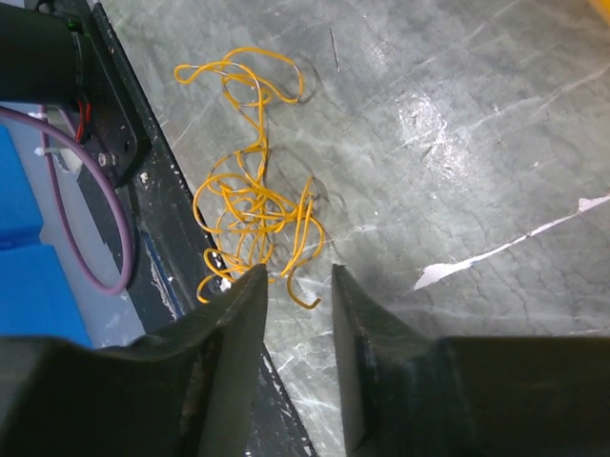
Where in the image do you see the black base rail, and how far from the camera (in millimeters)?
(114, 124), 260 millimeters

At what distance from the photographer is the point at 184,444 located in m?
0.063

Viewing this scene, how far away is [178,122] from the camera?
0.233 meters

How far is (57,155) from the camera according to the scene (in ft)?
1.124

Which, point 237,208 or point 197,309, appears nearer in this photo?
point 197,309

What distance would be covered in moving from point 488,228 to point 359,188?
0.054m

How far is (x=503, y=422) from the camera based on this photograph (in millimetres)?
29

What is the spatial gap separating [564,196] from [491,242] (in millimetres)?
27

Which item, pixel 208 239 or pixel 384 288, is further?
pixel 208 239

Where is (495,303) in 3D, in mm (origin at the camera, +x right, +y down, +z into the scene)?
(67, 28, 136)

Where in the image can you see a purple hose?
(119,221)

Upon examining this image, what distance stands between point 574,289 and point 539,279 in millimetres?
10

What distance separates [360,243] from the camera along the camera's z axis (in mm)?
167

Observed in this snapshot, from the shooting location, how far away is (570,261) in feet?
0.393

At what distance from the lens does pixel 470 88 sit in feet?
0.425

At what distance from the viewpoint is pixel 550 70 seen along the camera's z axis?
0.115m

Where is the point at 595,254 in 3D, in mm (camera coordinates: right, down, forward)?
(88, 9, 116)

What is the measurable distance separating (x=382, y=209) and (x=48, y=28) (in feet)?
0.848

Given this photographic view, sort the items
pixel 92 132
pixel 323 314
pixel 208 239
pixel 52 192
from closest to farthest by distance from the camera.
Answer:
1. pixel 323 314
2. pixel 208 239
3. pixel 92 132
4. pixel 52 192
